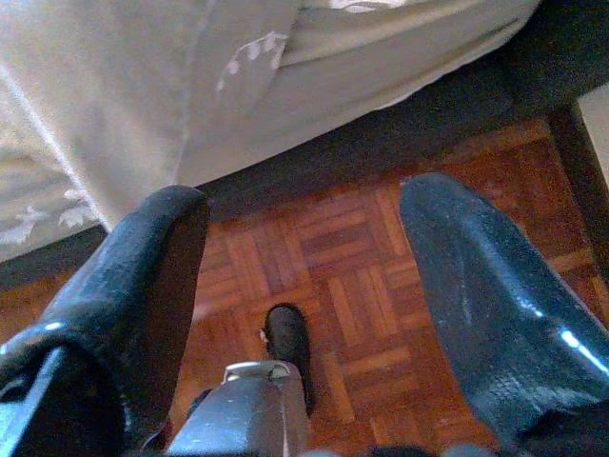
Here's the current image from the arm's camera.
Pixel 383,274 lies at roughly 26.8 inches from the camera.
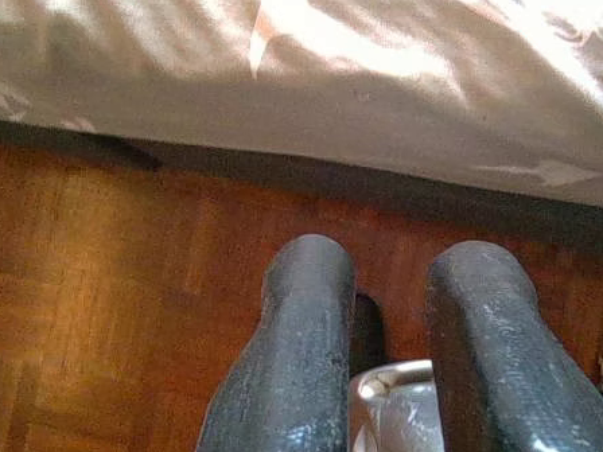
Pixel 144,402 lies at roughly 27.0 inches from the camera.
